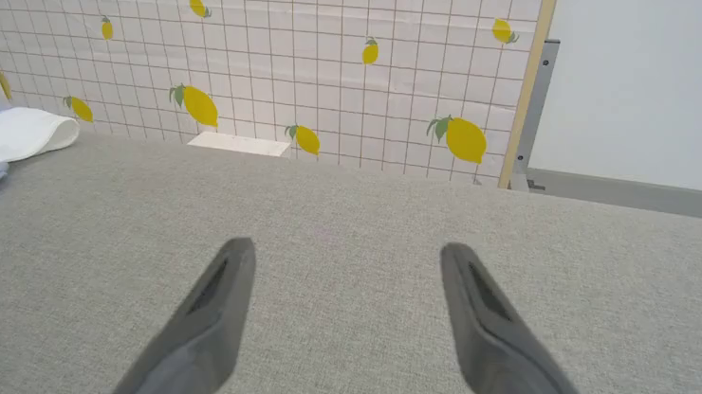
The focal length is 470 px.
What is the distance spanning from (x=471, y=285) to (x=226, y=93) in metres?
0.994

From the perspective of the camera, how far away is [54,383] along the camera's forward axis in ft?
0.773

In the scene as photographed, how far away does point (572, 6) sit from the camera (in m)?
0.948

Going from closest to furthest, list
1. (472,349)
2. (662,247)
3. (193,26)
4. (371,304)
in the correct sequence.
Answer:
(472,349)
(371,304)
(662,247)
(193,26)

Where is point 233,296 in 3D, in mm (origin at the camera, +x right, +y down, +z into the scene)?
(-22, 19, 89)

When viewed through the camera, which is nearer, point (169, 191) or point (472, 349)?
point (472, 349)

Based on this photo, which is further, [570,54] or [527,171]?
[527,171]

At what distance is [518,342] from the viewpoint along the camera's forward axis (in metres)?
0.079

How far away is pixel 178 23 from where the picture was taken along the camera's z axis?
957 mm

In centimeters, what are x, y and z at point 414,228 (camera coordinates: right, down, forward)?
(5.1, 2.6, 37.4)

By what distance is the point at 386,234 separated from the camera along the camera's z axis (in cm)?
36.3

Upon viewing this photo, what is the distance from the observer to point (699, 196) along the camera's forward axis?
3.517 ft

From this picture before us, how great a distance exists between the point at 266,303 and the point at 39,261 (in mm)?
168

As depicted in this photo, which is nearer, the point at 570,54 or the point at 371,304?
the point at 371,304

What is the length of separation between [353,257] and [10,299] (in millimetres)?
226

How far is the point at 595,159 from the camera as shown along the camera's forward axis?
1088 mm

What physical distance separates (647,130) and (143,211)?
41.43 inches

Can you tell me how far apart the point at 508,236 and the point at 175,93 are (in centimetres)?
88.7

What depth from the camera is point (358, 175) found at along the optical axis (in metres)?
0.457

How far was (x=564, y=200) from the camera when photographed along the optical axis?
440 mm

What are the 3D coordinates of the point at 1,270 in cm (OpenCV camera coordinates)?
(-24.0, 5.1, 30.6)

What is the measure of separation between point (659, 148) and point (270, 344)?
42.48 inches

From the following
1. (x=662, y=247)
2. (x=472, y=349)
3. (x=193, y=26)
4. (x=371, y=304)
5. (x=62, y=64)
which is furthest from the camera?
(x=62, y=64)
